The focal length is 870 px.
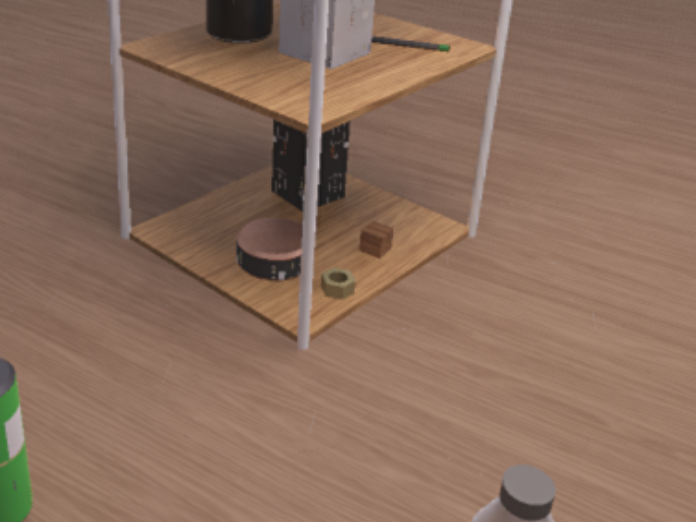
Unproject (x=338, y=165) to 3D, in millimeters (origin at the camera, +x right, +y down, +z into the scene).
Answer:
(-12, -120, 1078)

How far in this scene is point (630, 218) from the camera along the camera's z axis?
1.140 m

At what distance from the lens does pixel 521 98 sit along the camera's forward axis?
145.9 centimetres

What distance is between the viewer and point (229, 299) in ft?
3.032

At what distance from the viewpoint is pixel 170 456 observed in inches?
29.03

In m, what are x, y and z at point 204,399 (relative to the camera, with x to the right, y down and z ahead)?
(-0.132, 0.124, 0.798)

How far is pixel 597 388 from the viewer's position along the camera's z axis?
2.820 feet

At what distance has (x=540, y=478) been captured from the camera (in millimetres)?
546

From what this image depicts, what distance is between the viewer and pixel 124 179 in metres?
0.967

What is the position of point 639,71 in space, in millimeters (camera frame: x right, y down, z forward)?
(524, -347, 1606)

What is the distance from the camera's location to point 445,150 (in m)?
1.273

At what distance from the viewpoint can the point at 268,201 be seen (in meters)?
1.092
